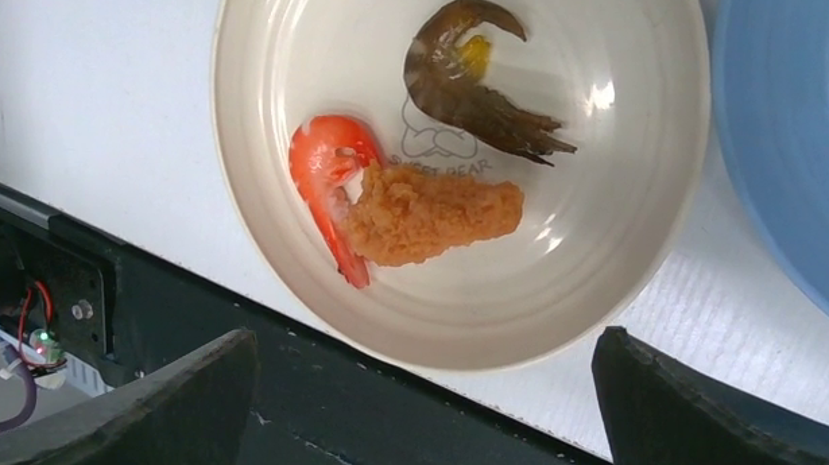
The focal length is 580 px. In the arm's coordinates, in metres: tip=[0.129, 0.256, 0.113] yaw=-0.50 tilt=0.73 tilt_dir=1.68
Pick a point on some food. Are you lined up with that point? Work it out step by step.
Food: pixel (444, 70)
Where the gripper would land if lowered straight down: (539, 252)
Gap right in the image ≈ -0.038 m
Gap up in the image ≈ 0.069 m
Image right, in the arm's axes = (cos(yaw), sin(yaw)) = (cos(-0.50), sin(-0.50)) = (0.878, -0.479)
Image up, in the arm's axes = (-sin(yaw), cos(yaw)) = (0.479, 0.878)
Move = gap right × image right + gap up × image up = -0.038 × (0.878, -0.479) + 0.069 × (0.479, 0.878) = (0.000, 0.079) m
Target = tip + move = (0.129, 0.256) + (0.000, 0.079) = (0.129, 0.335) m
Length of the move = √(0.000² + 0.079²) = 0.079 m
Lined up (within 0.02 m)? 0.079 ≥ 0.02, so no
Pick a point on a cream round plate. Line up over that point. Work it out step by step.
Cream round plate: pixel (328, 2)
Where the gripper would land if lowered straight down: (539, 252)
Gap right in the image ≈ -0.092 m
Gap up in the image ≈ 0.098 m
Image right, in the arm's axes = (cos(yaw), sin(yaw)) = (cos(-0.50), sin(-0.50)) = (0.878, -0.479)
Image up, in the arm's axes = (-sin(yaw), cos(yaw)) = (0.479, 0.878)
Move = gap right × image right + gap up × image up = -0.092 × (0.878, -0.479) + 0.098 × (0.479, 0.878) = (-0.034, 0.130) m
Target = tip + move = (0.129, 0.256) + (-0.034, 0.130) = (0.095, 0.386) m
Length of the move = √((-0.034)² + 0.130²) = 0.134 m
Already lined up (within 0.02 m)? 0.134 ≥ 0.02, so no
